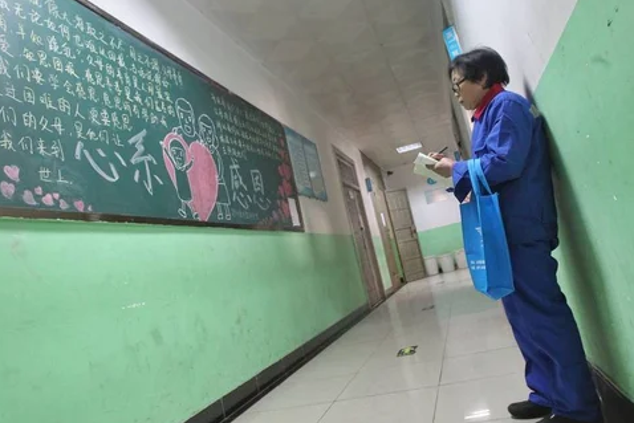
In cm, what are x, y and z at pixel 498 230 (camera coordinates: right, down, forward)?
(53, 5, 124)

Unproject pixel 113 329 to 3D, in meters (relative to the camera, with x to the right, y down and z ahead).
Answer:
(-0.81, 0.47, 1.72)

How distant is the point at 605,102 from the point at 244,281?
7.41 feet

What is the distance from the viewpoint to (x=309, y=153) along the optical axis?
16.1 ft

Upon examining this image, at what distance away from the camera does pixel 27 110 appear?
1616 millimetres

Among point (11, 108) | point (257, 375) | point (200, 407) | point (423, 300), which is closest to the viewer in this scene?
point (11, 108)

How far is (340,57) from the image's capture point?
465cm

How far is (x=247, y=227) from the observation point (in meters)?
2.94

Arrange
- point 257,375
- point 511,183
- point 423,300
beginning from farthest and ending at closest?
point 423,300
point 257,375
point 511,183

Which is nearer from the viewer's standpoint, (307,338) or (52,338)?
(52,338)

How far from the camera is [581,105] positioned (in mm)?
960

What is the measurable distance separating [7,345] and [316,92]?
15.0ft

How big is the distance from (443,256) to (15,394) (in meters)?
9.57

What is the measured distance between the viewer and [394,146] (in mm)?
8909

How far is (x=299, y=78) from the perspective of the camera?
489cm

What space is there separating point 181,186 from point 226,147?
0.69 m

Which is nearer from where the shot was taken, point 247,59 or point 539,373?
point 539,373

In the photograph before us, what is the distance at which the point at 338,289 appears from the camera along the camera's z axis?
14.9 feet

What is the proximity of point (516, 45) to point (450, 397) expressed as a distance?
139cm

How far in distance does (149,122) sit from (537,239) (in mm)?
1924

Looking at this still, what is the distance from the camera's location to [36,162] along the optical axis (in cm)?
160

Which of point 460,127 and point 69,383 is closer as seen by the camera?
point 69,383

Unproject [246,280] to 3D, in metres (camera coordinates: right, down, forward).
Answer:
(-0.45, 0.44, 2.75)
